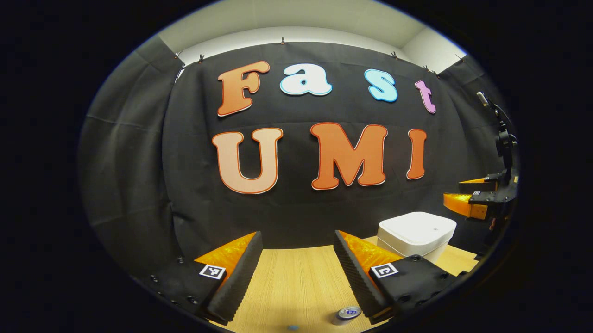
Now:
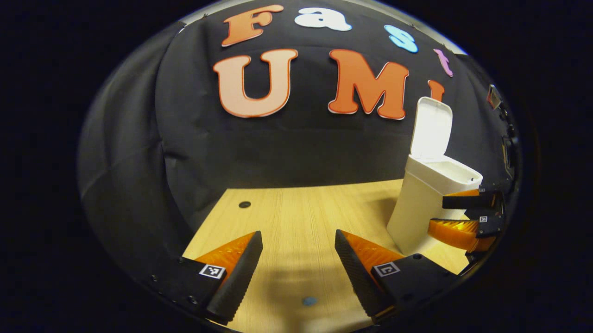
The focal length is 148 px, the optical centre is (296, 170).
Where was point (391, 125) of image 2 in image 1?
[372, 189]
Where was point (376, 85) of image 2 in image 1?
[355, 156]
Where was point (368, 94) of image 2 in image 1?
[347, 167]
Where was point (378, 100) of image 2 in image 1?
[357, 171]
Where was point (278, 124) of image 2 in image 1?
[270, 201]
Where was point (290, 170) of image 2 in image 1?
[282, 236]
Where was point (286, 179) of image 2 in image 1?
[279, 243]
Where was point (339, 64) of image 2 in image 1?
[319, 141]
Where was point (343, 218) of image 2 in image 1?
[329, 271]
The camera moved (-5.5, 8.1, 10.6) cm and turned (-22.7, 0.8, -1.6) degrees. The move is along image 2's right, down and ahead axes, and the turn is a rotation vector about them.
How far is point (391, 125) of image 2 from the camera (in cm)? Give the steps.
In image 1: (372, 189)
Lens distortion: too large to triangulate
Depth by eye ≈ 51.4 cm
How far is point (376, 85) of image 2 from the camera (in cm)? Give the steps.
In image 1: (355, 156)
Lens distortion: too large to triangulate
Depth by eye ≈ 40.8 cm
